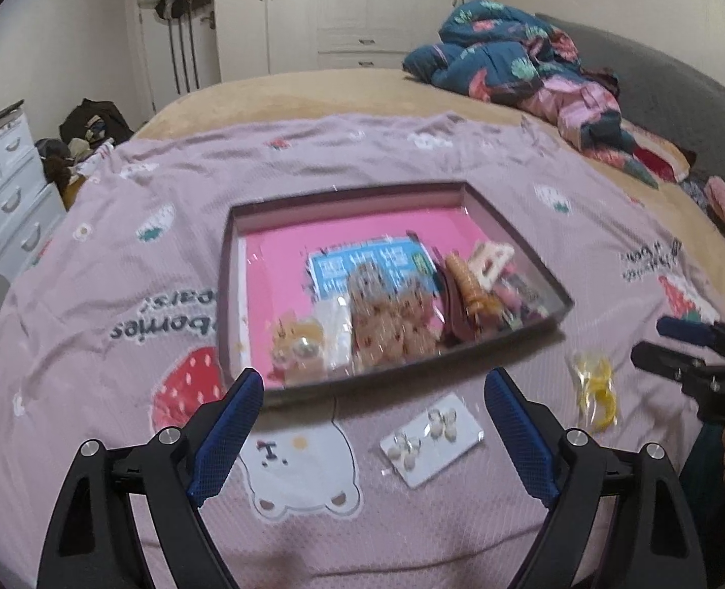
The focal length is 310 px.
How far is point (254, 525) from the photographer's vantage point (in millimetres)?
150

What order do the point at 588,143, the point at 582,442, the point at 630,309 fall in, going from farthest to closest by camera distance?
the point at 588,143 → the point at 630,309 → the point at 582,442

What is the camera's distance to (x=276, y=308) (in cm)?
27.5

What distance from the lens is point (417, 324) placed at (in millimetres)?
240

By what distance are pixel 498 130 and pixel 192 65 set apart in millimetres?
3021

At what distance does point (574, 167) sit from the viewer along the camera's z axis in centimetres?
53.9

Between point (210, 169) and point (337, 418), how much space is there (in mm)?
440

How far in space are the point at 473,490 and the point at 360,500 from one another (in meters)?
0.076

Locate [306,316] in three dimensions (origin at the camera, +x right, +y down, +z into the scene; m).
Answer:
(-0.049, 0.019, 0.269)

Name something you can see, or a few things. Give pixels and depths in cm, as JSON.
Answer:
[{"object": "earring card", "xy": [432, 439], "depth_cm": 18.9}]

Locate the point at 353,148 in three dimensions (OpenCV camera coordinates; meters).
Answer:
(-0.017, -0.247, 0.489)

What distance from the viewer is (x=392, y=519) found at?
0.525ft

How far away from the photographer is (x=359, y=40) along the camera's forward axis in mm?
1906

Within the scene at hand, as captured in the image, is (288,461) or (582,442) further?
(288,461)

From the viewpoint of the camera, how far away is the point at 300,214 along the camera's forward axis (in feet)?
1.159

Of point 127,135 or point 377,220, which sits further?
point 127,135

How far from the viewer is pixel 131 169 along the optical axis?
0.464 m

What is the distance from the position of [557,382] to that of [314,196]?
318 mm
